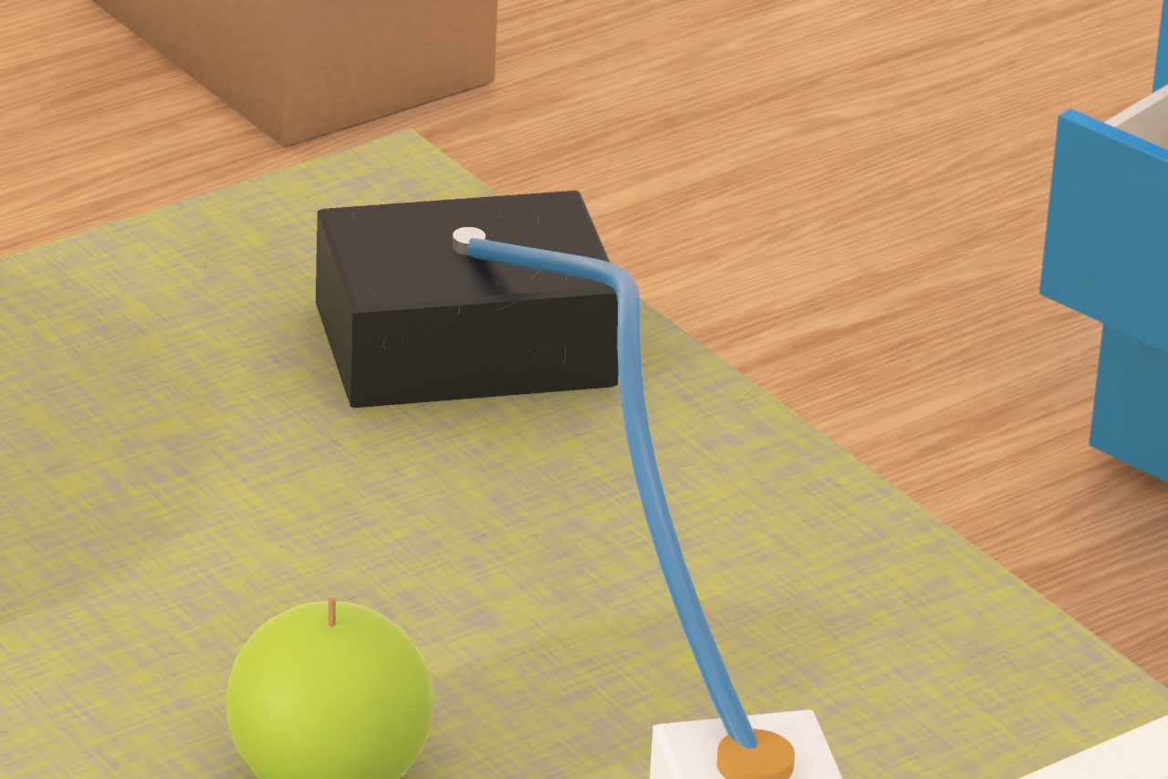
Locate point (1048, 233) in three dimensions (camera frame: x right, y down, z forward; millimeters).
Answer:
(278, -93, 3062)

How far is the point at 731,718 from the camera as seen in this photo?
1540 millimetres

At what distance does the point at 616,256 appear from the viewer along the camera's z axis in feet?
11.206

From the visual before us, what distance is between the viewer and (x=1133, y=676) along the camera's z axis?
1.783 metres

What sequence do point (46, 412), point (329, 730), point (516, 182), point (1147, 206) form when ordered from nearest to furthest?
1. point (329, 730)
2. point (46, 412)
3. point (1147, 206)
4. point (516, 182)

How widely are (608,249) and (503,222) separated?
148.5 cm

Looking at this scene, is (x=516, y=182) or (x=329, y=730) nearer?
(x=329, y=730)

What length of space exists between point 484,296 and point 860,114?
1725 mm

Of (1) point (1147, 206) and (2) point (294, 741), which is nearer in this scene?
(2) point (294, 741)

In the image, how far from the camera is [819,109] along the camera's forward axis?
359.9 cm

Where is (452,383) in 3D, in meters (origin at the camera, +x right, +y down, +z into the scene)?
(-0.049, -0.002, 1.908)

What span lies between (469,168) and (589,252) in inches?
62.56

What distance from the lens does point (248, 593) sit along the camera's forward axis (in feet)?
5.911

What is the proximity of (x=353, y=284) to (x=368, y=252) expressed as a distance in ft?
0.078

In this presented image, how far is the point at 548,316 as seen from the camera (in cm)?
190.2

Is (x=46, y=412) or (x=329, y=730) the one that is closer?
(x=329, y=730)

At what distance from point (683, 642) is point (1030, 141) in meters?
1.825

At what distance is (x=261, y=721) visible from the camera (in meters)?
1.668

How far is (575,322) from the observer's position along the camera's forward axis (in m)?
1.905

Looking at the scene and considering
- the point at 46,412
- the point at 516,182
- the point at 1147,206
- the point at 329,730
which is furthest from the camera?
the point at 516,182

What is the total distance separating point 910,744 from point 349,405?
0.928 ft

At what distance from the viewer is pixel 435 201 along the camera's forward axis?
6.397ft

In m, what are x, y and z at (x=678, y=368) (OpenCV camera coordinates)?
(0.036, -0.008, 1.940)
